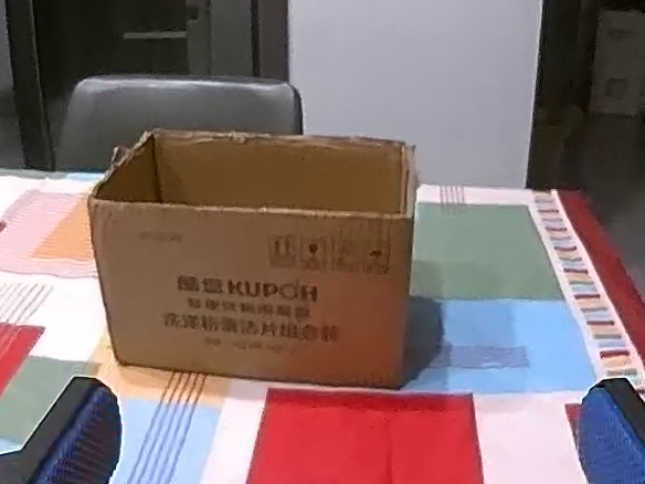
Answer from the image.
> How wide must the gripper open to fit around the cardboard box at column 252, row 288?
0.230 m
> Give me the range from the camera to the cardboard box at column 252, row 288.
0.476 m
